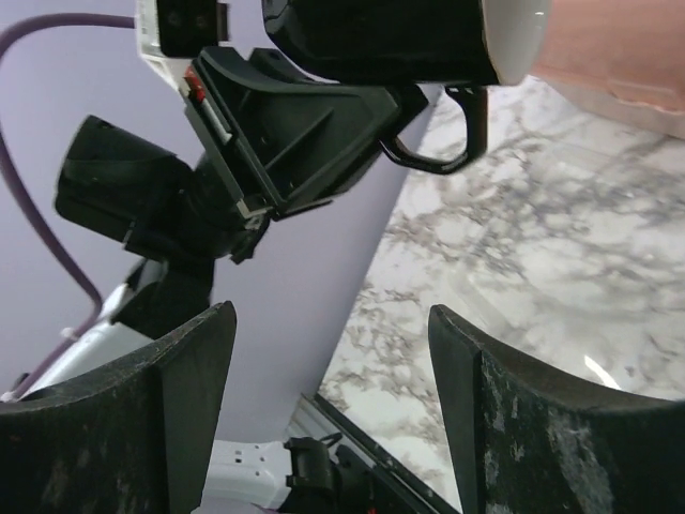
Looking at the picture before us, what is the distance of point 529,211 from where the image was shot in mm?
568

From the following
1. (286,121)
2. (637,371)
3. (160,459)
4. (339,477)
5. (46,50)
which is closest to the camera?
(160,459)

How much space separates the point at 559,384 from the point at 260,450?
1.661ft

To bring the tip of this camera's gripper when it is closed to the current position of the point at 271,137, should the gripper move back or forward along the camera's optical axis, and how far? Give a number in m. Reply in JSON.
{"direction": "forward", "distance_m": 0.075}

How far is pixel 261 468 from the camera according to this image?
496 millimetres

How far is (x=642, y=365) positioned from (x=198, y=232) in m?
0.404

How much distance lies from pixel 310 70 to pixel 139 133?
592 mm

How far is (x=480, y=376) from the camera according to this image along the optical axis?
0.092 m

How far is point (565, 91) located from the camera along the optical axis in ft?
1.698

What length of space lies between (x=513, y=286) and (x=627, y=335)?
6.03 inches

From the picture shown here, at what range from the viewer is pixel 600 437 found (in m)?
0.049

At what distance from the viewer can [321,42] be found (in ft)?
0.561

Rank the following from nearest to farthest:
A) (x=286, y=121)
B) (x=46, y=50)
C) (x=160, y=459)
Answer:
1. (x=160, y=459)
2. (x=286, y=121)
3. (x=46, y=50)

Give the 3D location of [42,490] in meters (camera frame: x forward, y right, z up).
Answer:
(0.060, -0.044, -0.033)

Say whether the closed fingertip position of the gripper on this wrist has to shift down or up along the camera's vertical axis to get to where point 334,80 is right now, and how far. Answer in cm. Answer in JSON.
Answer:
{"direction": "up", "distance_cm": 10.1}

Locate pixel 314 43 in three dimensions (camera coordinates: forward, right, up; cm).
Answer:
(17.3, -1.3, 9.0)

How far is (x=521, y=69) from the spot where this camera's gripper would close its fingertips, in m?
0.115

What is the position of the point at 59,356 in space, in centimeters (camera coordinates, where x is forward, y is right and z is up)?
(35.6, -24.6, -8.2)

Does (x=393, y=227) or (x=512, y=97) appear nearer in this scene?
(x=512, y=97)

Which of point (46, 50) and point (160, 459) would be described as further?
point (46, 50)

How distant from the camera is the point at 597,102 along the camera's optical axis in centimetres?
48.5

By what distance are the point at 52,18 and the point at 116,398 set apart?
732mm

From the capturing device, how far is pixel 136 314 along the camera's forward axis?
1.021 feet

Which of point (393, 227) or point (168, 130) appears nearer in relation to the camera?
point (168, 130)

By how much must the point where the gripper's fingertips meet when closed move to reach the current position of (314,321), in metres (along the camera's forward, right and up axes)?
(0.703, -0.058, -0.105)

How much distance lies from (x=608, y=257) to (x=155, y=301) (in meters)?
0.450

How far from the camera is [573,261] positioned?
0.483m
